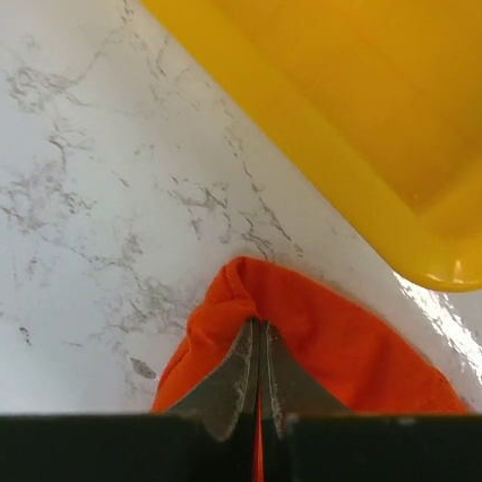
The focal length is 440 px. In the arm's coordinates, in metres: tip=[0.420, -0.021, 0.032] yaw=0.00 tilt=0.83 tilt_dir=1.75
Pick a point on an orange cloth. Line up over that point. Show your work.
Orange cloth: at (352, 353)
Going straight down, the gripper lands at: (271, 324)
Offset right in the picture: about 0.030 m
Offset up in the picture: about -0.008 m
Picture right, in the arm's axes = (cos(yaw), sin(yaw)) = (cos(0.00), sin(0.00)) = (1.000, 0.000)
Picture up, in the arm's axes = (-sin(yaw), cos(yaw)) = (0.000, 1.000)
Move = offset right * picture right + offset up * picture up = 0.030 * (1.000, 0.000) + (-0.008) * (0.000, 1.000) = (0.030, -0.008) m
Goal = tip + move = (0.420, -0.021) + (0.030, -0.008) = (0.450, -0.029) m
Distance to move = sqrt(0.030^2 + (-0.008)^2) = 0.031 m
Lined up before the move (within 0.02 m)? 0.031 >= 0.02, so no
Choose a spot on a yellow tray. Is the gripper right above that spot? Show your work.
Yellow tray: at (461, 125)
Going straight down, the gripper lands at: (271, 324)
Offset right in the picture: about 0.067 m
Offset up in the picture: about 0.070 m
Picture right, in the arm's axes = (cos(yaw), sin(yaw)) = (cos(0.00), sin(0.00)) = (1.000, 0.000)
Picture up, in the arm's axes = (-sin(yaw), cos(yaw)) = (0.000, 1.000)
Move = offset right * picture right + offset up * picture up = 0.067 * (1.000, 0.000) + 0.070 * (0.000, 1.000) = (0.067, 0.070) m
Goal = tip + move = (0.420, -0.021) + (0.067, 0.070) = (0.487, 0.049) m
Distance to move = sqrt(0.067^2 + 0.070^2) = 0.097 m
Lined up (within 0.02 m)? 0.097 >= 0.02, so no
